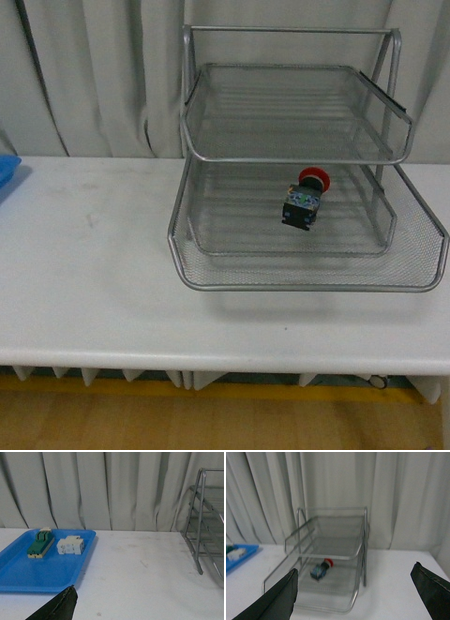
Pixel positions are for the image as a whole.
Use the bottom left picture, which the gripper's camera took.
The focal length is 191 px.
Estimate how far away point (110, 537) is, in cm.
72.9
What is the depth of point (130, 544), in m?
0.688
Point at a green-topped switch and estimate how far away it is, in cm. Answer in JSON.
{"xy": [40, 543], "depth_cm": 61.6}
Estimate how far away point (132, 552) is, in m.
0.640
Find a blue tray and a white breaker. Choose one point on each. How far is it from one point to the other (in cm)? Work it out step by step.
Blue tray: pixel (9, 573), depth ~ 53.2 cm
White breaker: pixel (71, 545), depth ~ 60.1 cm
Offset across the image ~ 17.2 cm
Depth offset = 60.1 - 53.2 = 6.9 cm
Distance = sqrt(offset across the image**2 + depth offset**2) = sqrt(17.2**2 + 6.9**2) = 18.5 cm
